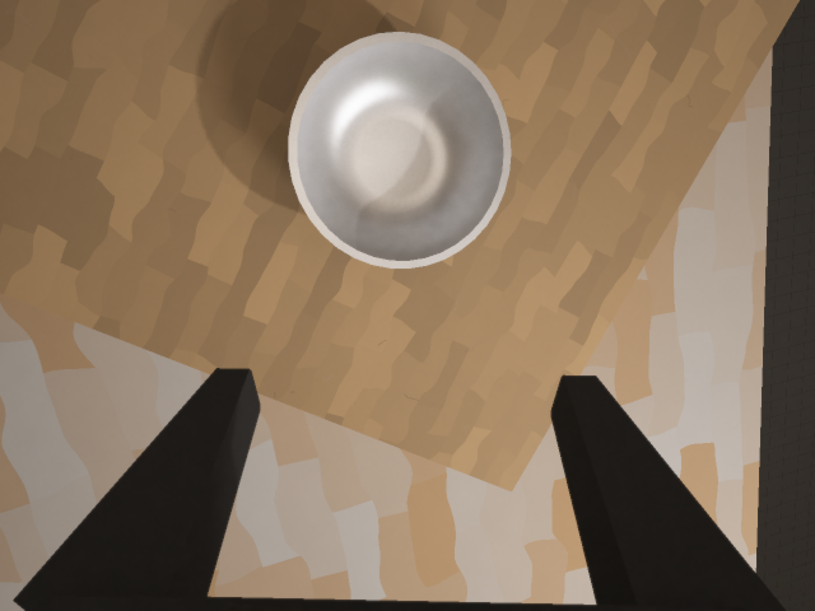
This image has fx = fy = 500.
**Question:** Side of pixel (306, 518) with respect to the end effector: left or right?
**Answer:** Left.

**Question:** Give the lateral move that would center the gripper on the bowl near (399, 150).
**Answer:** Left: 0.2 in.

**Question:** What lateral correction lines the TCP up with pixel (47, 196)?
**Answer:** Left: 5.3 in.

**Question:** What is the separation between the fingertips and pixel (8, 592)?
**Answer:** 9.1 in.

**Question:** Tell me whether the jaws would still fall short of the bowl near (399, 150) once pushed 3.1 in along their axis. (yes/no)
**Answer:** Yes.

